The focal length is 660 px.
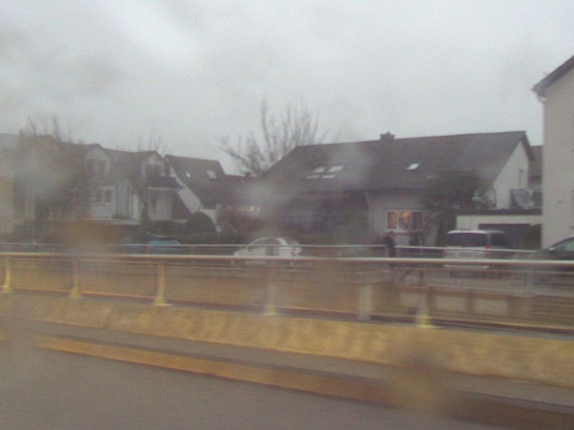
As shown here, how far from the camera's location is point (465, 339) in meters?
14.8

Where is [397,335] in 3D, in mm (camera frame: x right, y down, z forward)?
(2712, 2857, 15935)

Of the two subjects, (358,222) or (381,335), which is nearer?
(381,335)

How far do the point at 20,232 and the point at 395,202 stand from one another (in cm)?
2340

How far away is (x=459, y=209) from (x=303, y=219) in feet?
39.9

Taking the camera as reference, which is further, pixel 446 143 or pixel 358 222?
pixel 446 143

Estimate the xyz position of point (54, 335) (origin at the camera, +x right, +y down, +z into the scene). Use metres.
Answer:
(-3.27, 1.65, 9.44)

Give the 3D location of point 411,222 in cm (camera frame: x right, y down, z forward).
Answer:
(746, 44, 3903)

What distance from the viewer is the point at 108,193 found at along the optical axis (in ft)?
192

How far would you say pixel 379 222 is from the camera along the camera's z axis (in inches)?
1582

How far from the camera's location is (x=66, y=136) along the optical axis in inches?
1919

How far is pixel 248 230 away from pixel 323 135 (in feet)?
49.7

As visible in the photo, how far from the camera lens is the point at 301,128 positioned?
873 inches

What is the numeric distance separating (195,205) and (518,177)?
40596mm

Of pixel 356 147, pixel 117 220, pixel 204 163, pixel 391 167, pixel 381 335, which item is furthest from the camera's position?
pixel 204 163

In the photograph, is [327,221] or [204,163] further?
[204,163]

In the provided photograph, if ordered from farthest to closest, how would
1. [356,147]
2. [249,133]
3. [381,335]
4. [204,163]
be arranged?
[204,163]
[356,147]
[249,133]
[381,335]

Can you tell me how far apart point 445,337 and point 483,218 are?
1649 centimetres

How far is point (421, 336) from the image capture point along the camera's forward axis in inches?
613

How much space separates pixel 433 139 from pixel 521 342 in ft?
102

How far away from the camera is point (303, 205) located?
45.4 meters

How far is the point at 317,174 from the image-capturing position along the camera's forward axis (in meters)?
20.8

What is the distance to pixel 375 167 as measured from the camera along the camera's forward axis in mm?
42457
